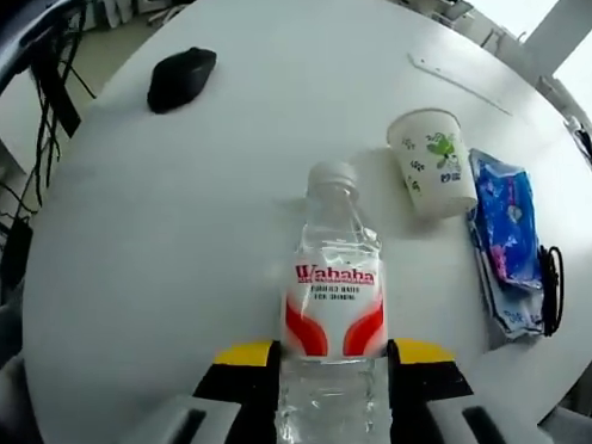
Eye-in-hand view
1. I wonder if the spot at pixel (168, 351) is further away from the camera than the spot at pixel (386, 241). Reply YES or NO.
NO
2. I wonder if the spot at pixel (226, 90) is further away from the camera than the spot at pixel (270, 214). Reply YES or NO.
YES
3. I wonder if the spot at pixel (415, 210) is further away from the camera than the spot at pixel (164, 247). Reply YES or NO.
YES
